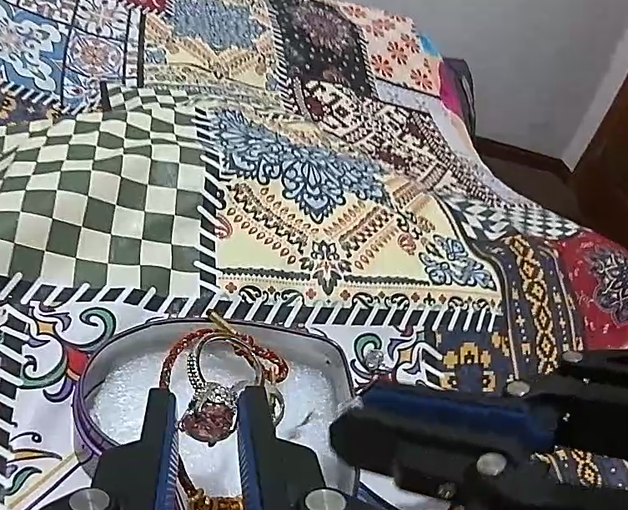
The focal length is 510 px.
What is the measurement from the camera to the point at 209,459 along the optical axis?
0.499ft

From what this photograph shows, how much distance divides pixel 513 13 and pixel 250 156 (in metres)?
1.737

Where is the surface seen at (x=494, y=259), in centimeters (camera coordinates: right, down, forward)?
(11.6, 0.2, 31.4)

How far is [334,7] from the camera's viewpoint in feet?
2.528

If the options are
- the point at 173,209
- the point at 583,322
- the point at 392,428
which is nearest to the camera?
the point at 392,428

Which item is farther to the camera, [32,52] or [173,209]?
[32,52]

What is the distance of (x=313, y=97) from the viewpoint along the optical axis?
594 mm

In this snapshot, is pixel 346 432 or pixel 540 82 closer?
pixel 346 432

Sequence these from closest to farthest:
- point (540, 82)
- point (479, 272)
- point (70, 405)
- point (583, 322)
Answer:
point (70, 405) → point (479, 272) → point (583, 322) → point (540, 82)

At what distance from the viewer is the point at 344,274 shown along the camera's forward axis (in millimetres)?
257

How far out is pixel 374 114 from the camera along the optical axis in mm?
633

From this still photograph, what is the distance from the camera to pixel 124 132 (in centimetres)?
26.0

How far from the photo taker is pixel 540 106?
1955 millimetres

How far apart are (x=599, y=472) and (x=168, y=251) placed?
279 mm

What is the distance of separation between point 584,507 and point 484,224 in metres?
0.304

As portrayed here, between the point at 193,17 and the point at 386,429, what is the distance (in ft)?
1.926

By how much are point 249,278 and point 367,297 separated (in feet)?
0.197

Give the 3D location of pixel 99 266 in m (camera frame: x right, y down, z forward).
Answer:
(-0.094, 0.005, 0.212)

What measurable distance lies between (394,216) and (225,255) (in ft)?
0.360

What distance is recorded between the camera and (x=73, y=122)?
256 millimetres

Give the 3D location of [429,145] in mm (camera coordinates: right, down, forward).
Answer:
(152, -139, 639)

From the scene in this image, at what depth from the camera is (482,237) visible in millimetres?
352

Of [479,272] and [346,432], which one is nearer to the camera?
[346,432]
